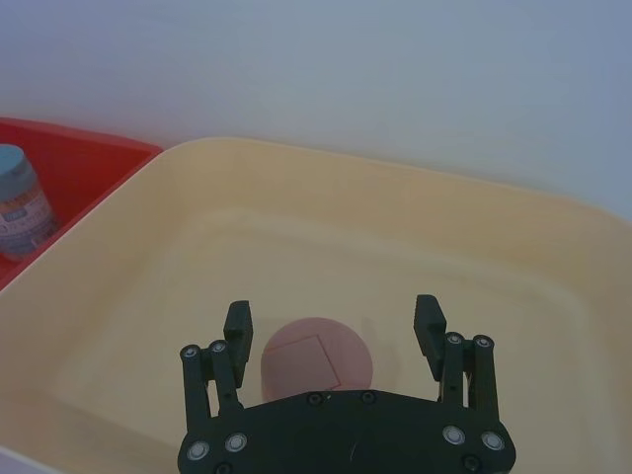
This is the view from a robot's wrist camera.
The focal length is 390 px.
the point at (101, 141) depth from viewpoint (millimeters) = 317
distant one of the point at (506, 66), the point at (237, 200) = point at (237, 200)
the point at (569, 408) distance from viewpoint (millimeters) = 242
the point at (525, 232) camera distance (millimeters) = 288
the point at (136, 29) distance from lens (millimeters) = 301
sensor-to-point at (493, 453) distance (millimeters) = 97
